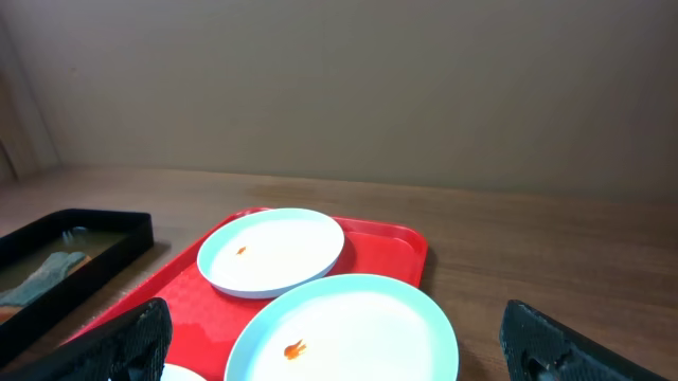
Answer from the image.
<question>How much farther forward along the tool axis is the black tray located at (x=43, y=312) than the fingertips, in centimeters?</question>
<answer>~18.8 cm</answer>
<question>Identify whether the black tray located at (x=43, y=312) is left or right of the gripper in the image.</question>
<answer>left</answer>
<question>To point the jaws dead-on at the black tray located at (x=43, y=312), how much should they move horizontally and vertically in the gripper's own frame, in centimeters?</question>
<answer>29.7 cm to the left and 18.6 cm down</answer>
